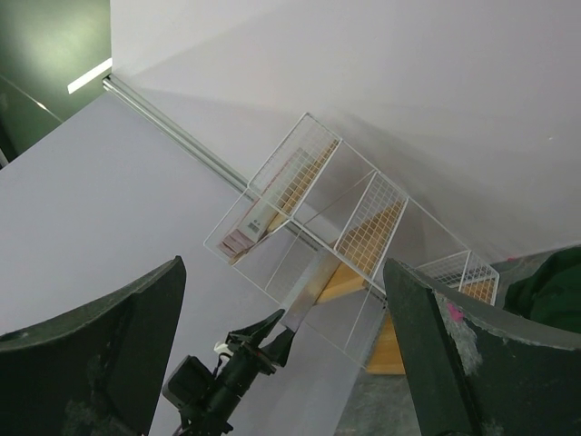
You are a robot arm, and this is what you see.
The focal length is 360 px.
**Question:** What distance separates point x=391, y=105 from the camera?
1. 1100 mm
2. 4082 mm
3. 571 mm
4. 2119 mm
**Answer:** 3. 571 mm

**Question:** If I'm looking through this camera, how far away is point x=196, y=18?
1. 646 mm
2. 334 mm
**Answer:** 1. 646 mm

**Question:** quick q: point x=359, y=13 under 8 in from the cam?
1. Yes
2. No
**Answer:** 2. No

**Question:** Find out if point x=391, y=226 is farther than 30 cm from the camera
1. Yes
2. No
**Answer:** 1. Yes

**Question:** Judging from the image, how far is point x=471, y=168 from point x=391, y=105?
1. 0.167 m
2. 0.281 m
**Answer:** 1. 0.167 m

